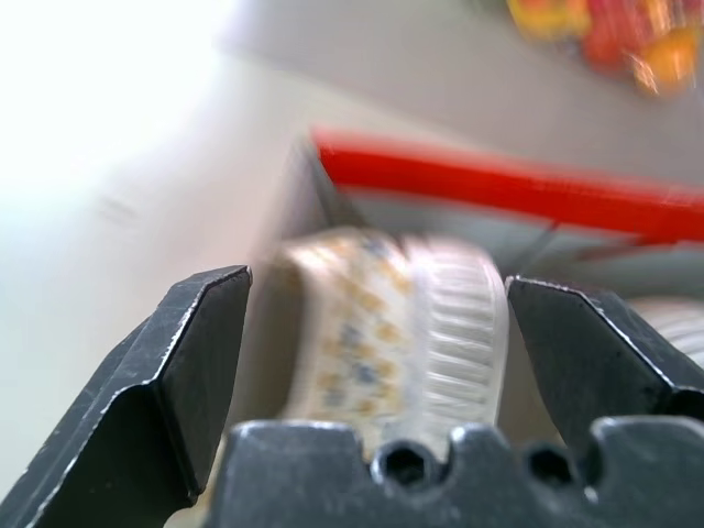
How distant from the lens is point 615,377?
0.222 ft

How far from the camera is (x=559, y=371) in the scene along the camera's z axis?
83mm

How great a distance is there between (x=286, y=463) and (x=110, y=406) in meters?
0.024

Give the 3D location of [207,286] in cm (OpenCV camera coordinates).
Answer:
(-2.5, 0.4, 7.7)

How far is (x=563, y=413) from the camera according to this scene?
0.081 meters

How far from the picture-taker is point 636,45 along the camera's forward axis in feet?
0.714

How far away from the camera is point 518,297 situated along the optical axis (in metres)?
0.102

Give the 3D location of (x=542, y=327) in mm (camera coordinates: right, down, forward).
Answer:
(41, 13, 90)

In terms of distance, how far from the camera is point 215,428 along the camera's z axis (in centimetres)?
7.5

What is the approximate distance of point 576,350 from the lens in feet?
0.254

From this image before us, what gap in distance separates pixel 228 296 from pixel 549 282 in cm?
6.5

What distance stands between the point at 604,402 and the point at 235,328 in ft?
0.224

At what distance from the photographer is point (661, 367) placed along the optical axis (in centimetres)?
6.1

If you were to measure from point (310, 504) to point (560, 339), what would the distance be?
0.059 m

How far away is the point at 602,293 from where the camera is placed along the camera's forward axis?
7.7cm

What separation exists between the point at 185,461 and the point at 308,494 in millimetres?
27

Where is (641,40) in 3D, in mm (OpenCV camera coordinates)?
(148, -112, 217)
